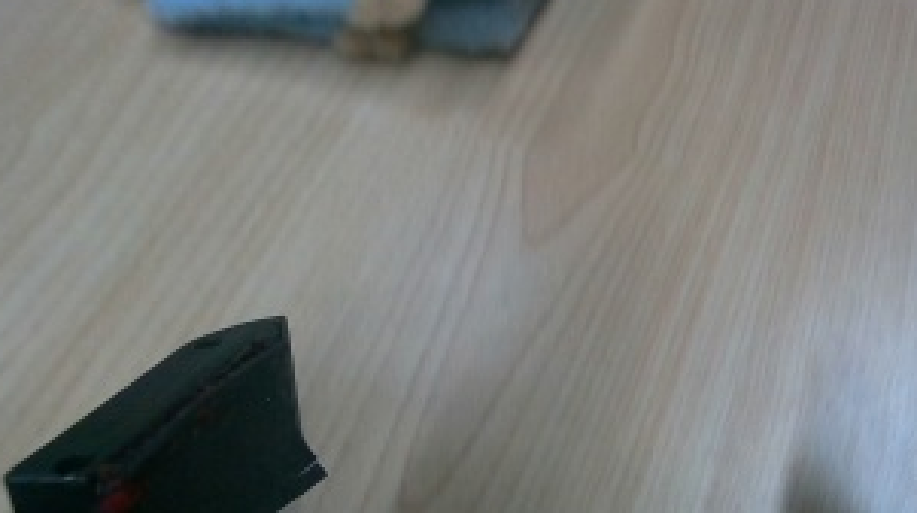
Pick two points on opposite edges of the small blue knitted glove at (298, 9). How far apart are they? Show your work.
Physical span ≈ 9.8 cm
Edge pixels: (150, 9), (535, 9)
Apparent span = 535 − 150 = 385 px
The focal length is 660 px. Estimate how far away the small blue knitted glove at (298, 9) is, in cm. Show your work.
Distance = focal length × physical span / apparent span = 660 × 9.8 / 385 = 16.8 cm
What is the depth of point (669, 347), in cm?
12.6
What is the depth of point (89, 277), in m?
0.14
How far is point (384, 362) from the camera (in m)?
0.13
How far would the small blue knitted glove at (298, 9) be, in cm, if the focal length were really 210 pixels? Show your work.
Distance = focal length × physical span / apparent span = 210 × 9.8 / 385 = 5.3 cm
